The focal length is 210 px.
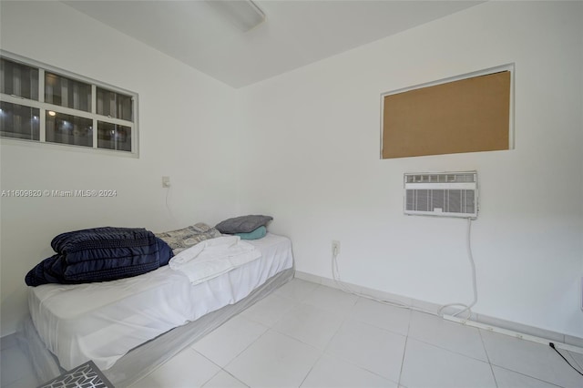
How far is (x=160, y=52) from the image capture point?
2238mm

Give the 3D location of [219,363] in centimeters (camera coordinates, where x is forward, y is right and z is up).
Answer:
(128, -43, -103)

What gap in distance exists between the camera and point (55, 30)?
1619 mm

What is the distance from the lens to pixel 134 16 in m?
1.78

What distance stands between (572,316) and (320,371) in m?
1.72

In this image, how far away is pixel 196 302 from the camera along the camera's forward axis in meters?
1.43

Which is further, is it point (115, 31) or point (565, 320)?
point (115, 31)

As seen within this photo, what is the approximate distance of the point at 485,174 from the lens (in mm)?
1610

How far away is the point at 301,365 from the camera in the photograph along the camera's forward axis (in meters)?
1.27

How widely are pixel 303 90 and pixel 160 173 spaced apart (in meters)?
1.84

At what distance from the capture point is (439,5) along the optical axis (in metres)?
1.63

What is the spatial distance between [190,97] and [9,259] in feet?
6.74

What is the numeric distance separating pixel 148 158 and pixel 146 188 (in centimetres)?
31

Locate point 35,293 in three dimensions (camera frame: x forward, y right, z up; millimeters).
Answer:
(1185, -1434, -558)

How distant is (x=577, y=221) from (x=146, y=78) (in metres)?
3.67

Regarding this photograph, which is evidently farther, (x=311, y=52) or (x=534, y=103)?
(x=311, y=52)

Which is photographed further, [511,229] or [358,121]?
[358,121]

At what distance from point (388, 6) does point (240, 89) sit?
205 cm

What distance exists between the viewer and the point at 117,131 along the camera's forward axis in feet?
6.57

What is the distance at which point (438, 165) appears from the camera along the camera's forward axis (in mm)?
1761

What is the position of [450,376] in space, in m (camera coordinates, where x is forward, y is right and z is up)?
(1.19, 0.89, -1.03)
